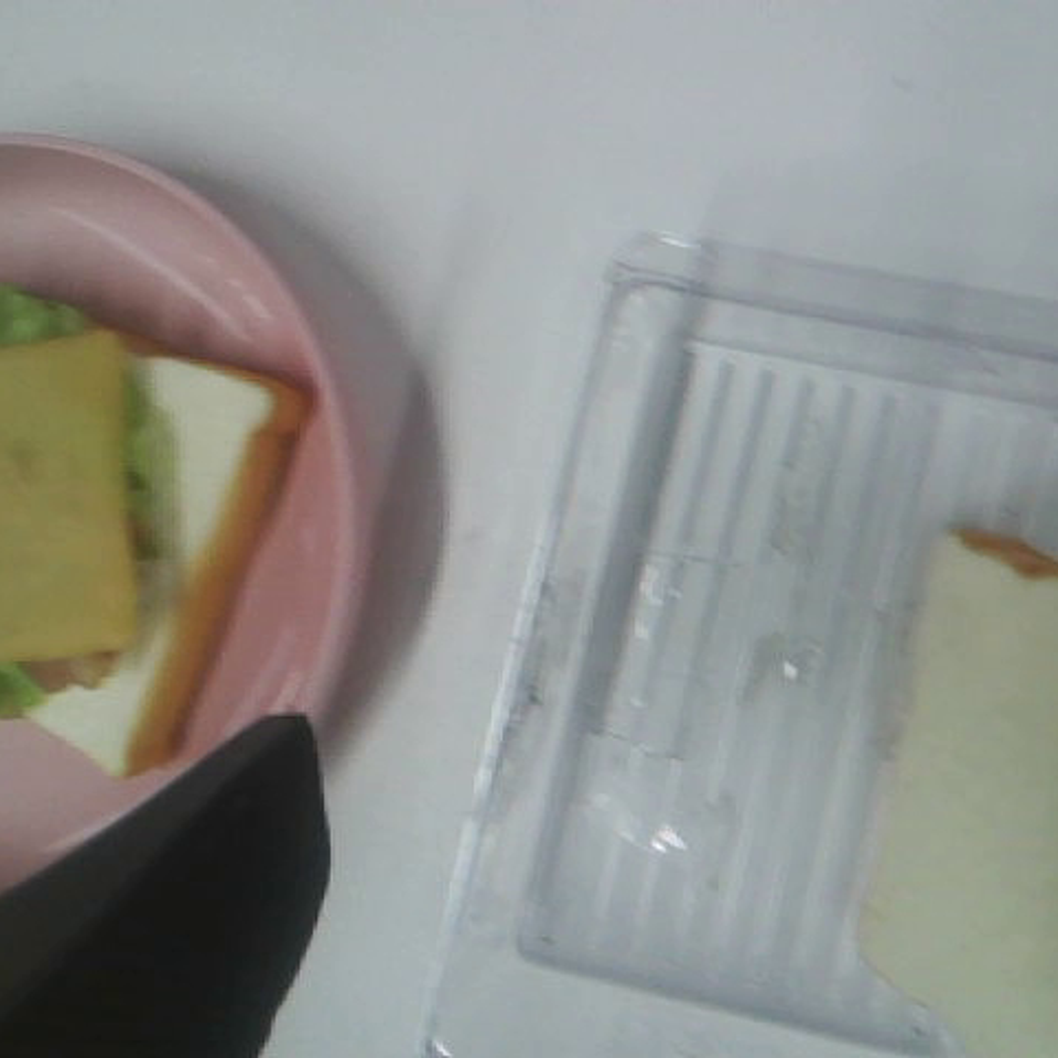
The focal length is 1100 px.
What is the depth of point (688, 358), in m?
0.293
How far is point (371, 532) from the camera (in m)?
0.295
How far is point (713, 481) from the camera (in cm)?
29.2
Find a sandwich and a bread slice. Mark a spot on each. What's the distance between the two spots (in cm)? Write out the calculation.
Sandwich: pixel (133, 461), depth ≈ 27.9 cm
Bread slice: pixel (234, 419), depth ≈ 27.9 cm
Difference across the image ≈ 2.7 cm
Depth difference = 27.9 - 27.9 = 0.0 cm
Straight-line distance = sqrt(difference across the image^2 + depth difference^2) = sqrt(2.7^2 + 0.0^2) = 2.7 cm
